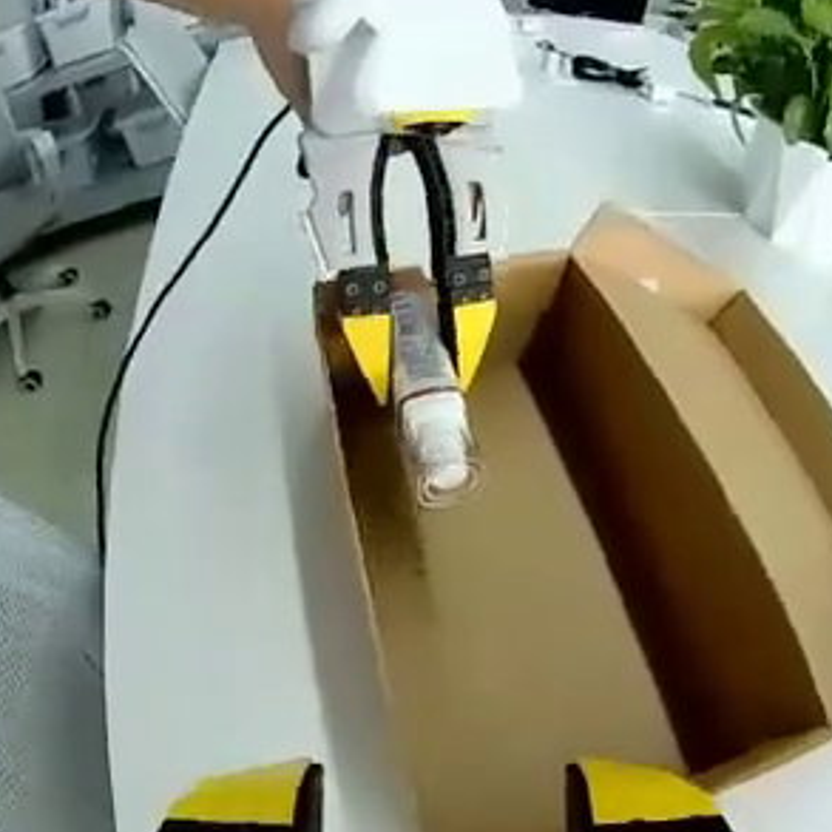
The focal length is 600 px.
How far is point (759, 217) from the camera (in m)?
0.53
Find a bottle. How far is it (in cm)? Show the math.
Location: (424, 384)
Opposite edges: (396, 404), (462, 389)
Span in pixels = sqrt((462 - 396)^2 + (404 - 389)^2) = 68 px
True span ≈ 2.9 cm
Distance from the camera = focal length * true span / span in pixels = 600 * 2.9 / 68 = 25.6 cm
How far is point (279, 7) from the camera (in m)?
0.19
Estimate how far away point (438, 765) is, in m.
0.26
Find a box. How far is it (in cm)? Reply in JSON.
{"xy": [682, 583], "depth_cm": 27.6}
